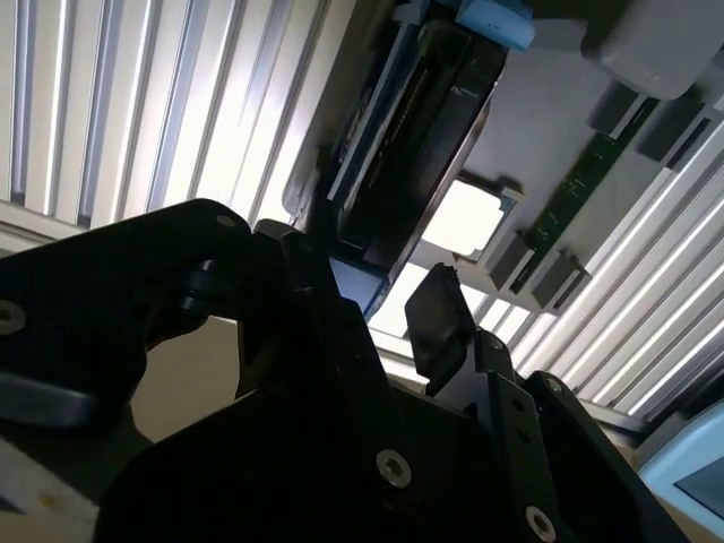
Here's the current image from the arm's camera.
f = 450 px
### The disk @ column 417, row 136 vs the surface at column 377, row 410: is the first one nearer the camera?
No

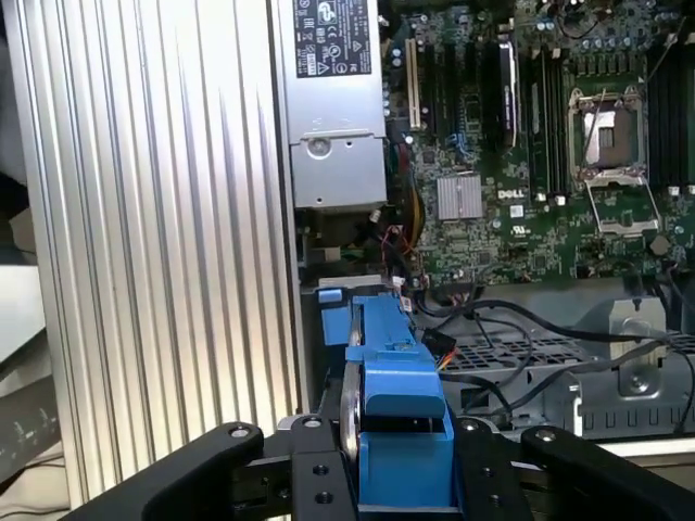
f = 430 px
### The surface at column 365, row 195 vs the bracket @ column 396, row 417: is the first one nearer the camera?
No

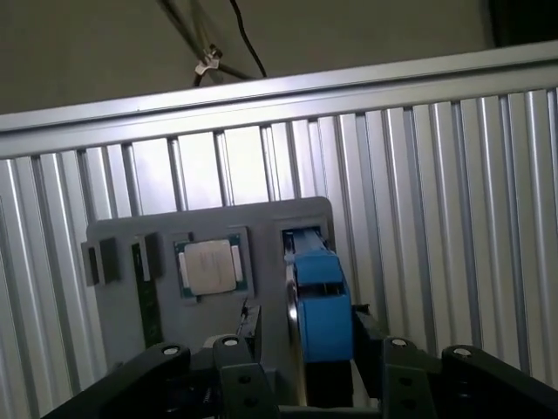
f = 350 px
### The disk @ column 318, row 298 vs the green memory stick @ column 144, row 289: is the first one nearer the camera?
Yes

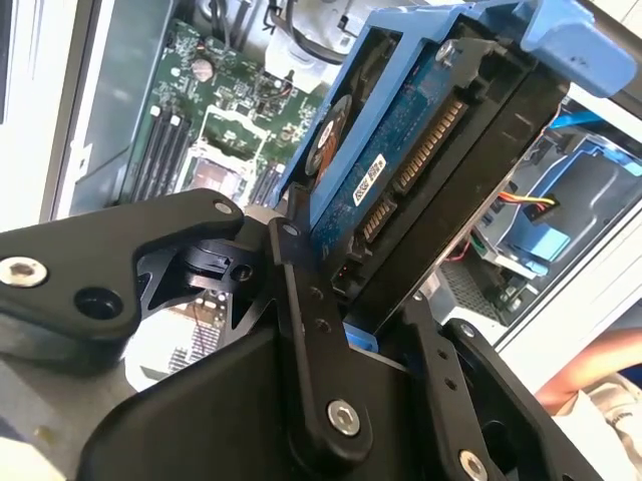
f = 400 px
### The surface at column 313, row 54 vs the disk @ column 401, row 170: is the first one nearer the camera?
No

